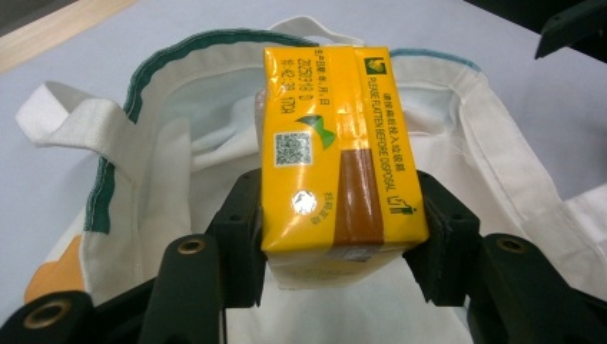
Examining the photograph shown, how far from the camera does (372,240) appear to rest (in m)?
0.073

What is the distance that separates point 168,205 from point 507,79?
35.4 centimetres

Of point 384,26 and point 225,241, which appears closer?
point 225,241

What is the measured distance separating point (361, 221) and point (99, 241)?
9.9 centimetres

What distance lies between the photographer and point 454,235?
2.71 inches

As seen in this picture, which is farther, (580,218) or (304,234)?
(580,218)

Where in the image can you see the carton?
(329, 151)

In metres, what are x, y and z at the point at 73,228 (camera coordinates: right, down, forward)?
(-0.142, 0.035, 0.191)

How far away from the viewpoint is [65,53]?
0.961 feet

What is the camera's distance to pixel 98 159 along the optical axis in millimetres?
242

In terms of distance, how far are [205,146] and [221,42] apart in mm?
68

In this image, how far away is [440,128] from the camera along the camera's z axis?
0.838ft

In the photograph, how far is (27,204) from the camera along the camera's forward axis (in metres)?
0.221

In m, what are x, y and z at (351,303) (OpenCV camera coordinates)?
(0.029, 0.080, 0.189)

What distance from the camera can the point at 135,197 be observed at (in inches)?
5.66

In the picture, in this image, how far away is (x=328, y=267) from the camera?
94mm

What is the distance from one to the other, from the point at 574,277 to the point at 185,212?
21.3 centimetres

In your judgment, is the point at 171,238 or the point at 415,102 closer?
the point at 171,238
